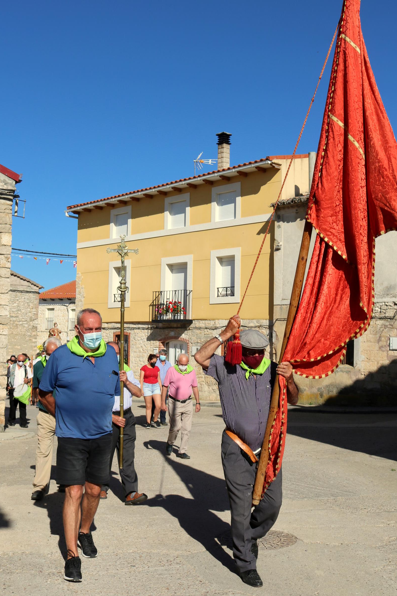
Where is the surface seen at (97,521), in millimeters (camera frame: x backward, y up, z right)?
(-6182, -2147, -971)

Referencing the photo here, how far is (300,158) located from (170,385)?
49.8ft

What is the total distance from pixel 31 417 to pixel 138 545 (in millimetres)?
11893

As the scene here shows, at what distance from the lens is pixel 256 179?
76.9 ft

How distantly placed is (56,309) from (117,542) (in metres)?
41.7

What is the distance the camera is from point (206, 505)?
6.94 metres

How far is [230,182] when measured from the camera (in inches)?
959

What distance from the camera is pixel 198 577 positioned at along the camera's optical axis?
4.72m

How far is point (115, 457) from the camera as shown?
9.64 metres

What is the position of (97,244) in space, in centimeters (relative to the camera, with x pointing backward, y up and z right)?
(-2937, 248, -470)

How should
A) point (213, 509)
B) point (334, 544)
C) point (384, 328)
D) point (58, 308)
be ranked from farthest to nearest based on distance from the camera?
point (58, 308), point (384, 328), point (213, 509), point (334, 544)

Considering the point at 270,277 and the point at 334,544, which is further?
the point at 270,277

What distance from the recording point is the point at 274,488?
4.87 m

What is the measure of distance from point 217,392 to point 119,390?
1860 cm

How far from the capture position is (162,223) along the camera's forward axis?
87.9 feet

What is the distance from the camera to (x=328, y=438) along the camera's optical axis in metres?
12.6

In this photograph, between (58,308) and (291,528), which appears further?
(58,308)

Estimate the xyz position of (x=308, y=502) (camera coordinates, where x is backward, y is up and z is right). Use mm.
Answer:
(-7137, -2280, 1229)

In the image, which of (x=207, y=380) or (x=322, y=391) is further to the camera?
(x=207, y=380)

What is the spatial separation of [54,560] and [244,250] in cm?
1911

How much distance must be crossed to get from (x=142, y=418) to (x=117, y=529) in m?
10.5

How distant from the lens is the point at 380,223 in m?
4.73

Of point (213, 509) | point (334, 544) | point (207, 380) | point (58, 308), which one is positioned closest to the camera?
point (334, 544)
